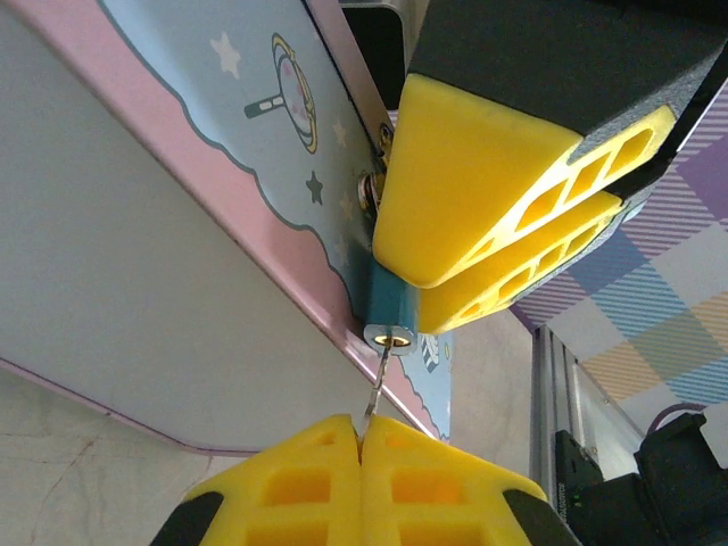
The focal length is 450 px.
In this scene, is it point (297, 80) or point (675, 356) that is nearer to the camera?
point (297, 80)

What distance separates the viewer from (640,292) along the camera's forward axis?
61.2cm

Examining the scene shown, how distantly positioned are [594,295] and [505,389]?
0.872 feet

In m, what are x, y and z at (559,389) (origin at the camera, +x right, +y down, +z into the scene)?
(0.257, 0.146, 0.565)

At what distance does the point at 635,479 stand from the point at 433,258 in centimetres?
40.8

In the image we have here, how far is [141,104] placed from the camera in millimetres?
61

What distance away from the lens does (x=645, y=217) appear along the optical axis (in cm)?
57.1

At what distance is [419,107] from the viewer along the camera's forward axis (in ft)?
0.271

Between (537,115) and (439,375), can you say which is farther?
(439,375)

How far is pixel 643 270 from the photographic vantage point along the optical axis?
1.966 ft

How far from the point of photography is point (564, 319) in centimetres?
66.6

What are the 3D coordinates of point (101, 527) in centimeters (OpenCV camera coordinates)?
(-9.9, 9.8, 17.1)

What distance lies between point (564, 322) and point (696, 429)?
33.8 centimetres

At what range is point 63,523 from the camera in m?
0.164

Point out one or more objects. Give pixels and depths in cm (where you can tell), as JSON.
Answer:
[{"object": "pale-blue cartoon tin", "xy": [228, 170], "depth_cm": 7.2}, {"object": "padlock", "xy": [393, 313], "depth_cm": 9.1}, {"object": "key", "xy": [373, 399]}]

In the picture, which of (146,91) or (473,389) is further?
(473,389)

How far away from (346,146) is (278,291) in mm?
40

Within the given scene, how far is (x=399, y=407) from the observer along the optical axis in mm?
115
